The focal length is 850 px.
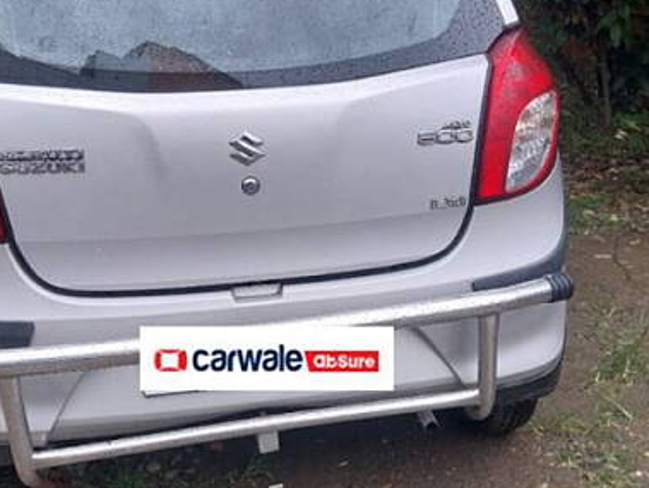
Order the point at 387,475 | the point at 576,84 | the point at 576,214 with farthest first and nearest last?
the point at 576,84
the point at 576,214
the point at 387,475

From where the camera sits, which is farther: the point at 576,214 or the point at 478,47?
the point at 576,214

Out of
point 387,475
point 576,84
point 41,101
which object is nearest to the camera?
point 41,101

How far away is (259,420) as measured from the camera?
1.91m

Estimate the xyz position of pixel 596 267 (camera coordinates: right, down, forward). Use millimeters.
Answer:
(1245, 110, 3895)

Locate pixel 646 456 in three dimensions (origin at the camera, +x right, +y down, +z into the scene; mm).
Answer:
(950, 627, 2511)

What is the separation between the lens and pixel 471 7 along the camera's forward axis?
2.09m

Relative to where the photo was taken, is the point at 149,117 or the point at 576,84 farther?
the point at 576,84

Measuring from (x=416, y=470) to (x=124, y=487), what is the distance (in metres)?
0.85

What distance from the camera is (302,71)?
1.91m

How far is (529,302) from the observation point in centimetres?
189

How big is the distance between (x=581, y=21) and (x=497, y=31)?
385 centimetres

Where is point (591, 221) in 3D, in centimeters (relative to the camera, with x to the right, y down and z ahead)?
(141, -12, 449)

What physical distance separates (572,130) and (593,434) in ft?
12.3

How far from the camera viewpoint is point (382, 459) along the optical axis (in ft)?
8.30

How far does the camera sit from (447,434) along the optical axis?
2630 millimetres

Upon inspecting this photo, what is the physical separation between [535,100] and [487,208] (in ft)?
0.93

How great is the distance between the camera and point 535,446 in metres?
2.57

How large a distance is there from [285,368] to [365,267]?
1.00 feet

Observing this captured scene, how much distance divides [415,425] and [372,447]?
6.9 inches

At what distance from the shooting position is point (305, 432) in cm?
264

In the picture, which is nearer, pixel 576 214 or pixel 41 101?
pixel 41 101

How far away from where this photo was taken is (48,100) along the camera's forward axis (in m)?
1.78
